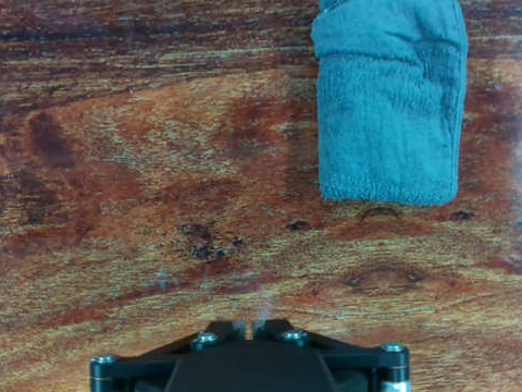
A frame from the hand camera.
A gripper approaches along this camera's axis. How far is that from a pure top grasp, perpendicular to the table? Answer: Around 4°
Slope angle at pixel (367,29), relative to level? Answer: Around 5°
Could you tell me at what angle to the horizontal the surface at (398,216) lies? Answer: Around 0°
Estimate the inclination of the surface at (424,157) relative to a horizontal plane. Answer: Around 25°
